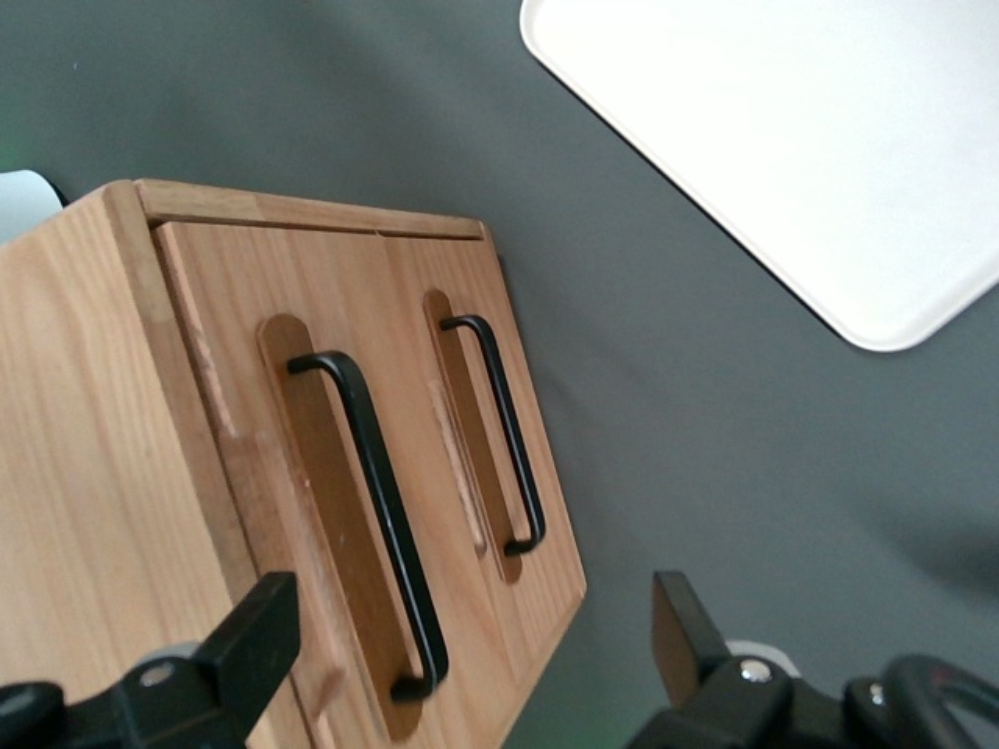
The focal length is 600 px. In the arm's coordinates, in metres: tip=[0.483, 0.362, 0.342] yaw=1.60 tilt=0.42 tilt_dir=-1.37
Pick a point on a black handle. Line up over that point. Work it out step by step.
Black handle: pixel (391, 512)
Going straight down, the gripper lands at: (678, 357)
Gap right in the image ≈ -0.087 m
Gap up in the image ≈ -0.032 m
Image right, in the arm's axes = (cos(yaw), sin(yaw)) = (cos(1.60), sin(1.60)) = (-0.029, 1.000)
Image up, in the arm's axes = (-sin(yaw), cos(yaw)) = (-1.000, -0.029)
Move = gap right * image right + gap up * image up = -0.087 * (-0.029, 1.000) + (-0.032) * (-1.000, -0.029) = (0.035, -0.086) m
Goal = tip + move = (0.483, 0.362) + (0.035, -0.086) = (0.518, 0.276) m
Distance to move = sqrt(0.035^2 + (-0.086)^2) = 0.093 m
Lined up before moving (within 0.02 m)? 0.093 >= 0.02, so no
